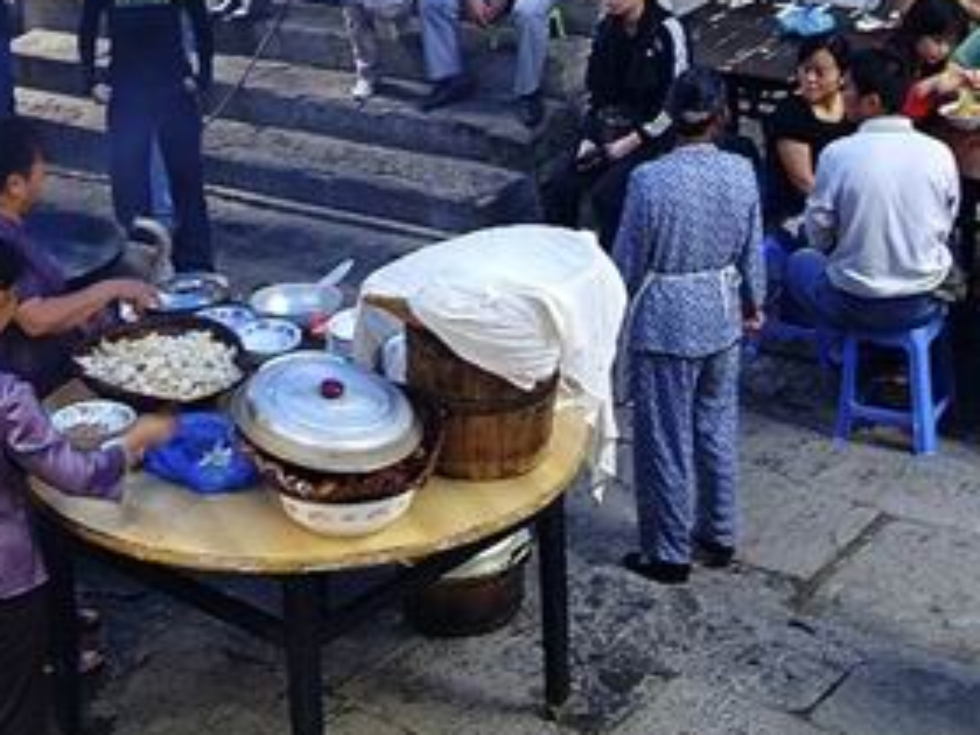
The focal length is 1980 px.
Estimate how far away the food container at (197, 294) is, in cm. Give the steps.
Endpoints: (155, 293), (231, 293)
Actual size ~ 29.4 cm
Apparent size = 231 - 155 = 76 px
Depth = focal length * actual size / apparent size = 1980 * 29.4 / 76 = 765.9 cm
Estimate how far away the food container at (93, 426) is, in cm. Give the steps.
Endpoints: (53, 426), (138, 417)
Actual size ~ 28.3 cm
Apparent size = sqrt((138 - 53)**2 + (426 - 417)**2) = 85 px
Depth = focal length * actual size / apparent size = 1980 * 28.3 / 85 = 659.2 cm
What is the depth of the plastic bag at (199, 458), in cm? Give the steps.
Endpoints: (142, 466), (257, 467)
Actual size ~ 37.1 cm
Apparent size = sqrt((257 - 142)**2 + (467 - 466)**2) = 115 px
Depth = focal length * actual size / apparent size = 1980 * 37.1 / 115 = 638.8 cm
